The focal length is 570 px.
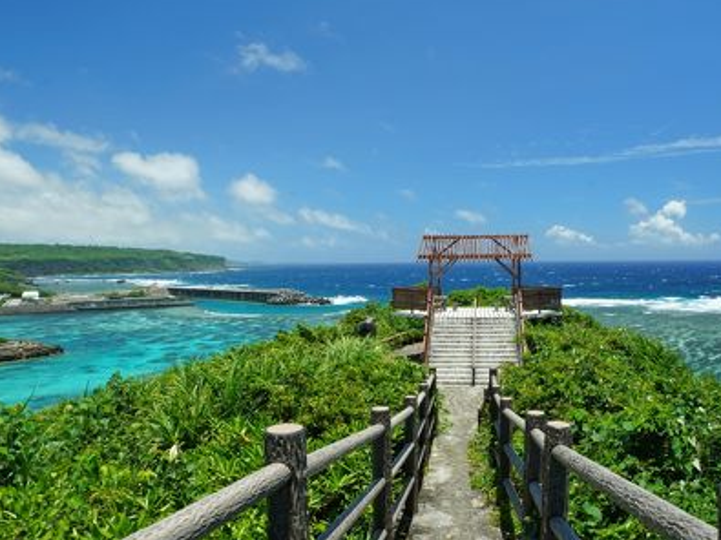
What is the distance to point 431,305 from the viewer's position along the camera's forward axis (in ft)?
70.4

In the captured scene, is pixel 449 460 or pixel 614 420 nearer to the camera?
pixel 614 420

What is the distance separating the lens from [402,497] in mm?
5847

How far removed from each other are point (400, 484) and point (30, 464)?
12.3 ft

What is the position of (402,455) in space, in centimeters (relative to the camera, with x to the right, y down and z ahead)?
(46, 197, 594)

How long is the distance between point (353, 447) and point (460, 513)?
363 centimetres

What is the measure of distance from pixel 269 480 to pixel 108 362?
40950 millimetres

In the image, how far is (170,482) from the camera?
5549 mm

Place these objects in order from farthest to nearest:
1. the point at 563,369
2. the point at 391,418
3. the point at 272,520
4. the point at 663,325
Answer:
the point at 663,325 > the point at 563,369 > the point at 391,418 > the point at 272,520

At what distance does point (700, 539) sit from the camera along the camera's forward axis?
5.15 ft

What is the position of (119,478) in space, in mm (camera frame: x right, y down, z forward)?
(-2161, 1922, 5453)

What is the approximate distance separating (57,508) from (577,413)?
16.8 feet

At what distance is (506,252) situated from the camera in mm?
26334

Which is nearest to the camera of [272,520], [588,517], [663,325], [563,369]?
[272,520]

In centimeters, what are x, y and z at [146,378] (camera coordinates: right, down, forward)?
(-384, 202, 1098)

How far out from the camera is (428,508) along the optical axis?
703 centimetres

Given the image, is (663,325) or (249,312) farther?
(249,312)

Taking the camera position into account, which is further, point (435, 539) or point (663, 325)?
point (663, 325)

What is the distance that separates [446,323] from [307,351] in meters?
10.7

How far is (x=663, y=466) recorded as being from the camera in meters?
4.99

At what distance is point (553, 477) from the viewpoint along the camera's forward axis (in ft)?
11.4

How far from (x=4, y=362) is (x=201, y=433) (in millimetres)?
40502

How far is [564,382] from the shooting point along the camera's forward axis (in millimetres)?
8210
